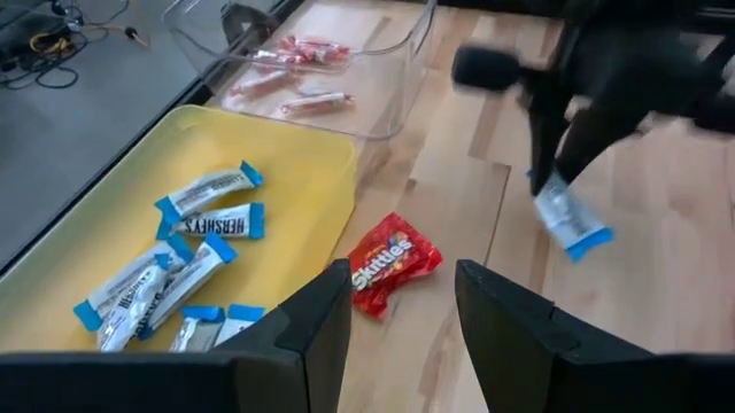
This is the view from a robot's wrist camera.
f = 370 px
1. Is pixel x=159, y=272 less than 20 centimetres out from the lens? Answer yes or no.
no
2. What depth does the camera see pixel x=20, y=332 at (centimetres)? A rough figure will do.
27 centimetres
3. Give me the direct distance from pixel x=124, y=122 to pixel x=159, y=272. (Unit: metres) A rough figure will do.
1.99 metres
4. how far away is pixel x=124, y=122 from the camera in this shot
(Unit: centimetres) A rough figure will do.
187 centimetres
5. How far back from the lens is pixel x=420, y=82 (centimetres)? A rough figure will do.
43 centimetres
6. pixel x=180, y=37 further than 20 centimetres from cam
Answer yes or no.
yes
